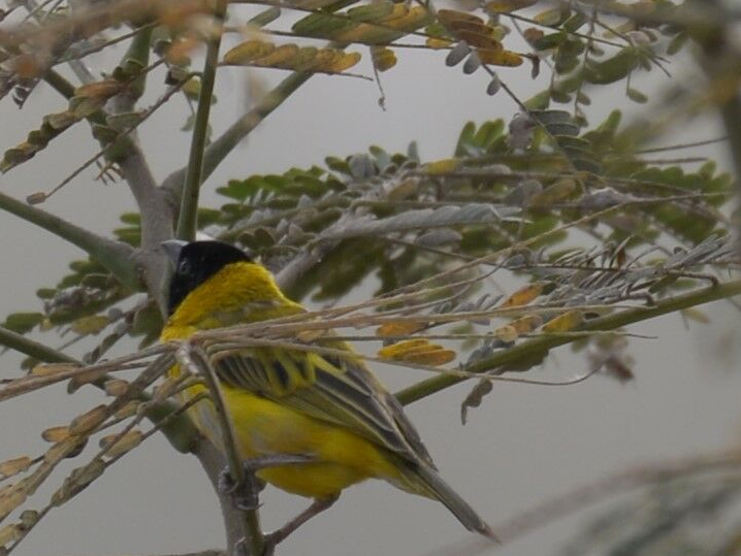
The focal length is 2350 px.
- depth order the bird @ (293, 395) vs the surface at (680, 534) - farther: bird @ (293, 395)
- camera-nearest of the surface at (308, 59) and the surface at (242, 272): surface at (308, 59)
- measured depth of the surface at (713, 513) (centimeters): 31
